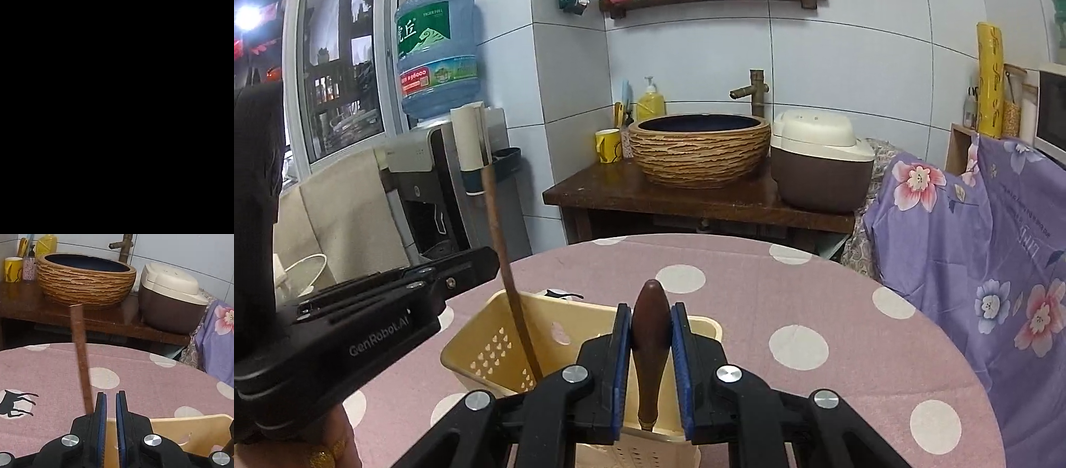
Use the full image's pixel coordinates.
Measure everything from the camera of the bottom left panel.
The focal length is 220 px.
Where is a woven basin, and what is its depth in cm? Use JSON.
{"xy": [85, 278], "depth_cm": 66.6}
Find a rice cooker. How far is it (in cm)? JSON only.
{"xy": [170, 297], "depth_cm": 63.9}
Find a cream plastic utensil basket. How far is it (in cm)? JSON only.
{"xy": [182, 425], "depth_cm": 17.5}
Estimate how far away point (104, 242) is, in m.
1.01
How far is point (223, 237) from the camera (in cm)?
98.9
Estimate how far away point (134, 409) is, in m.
0.38
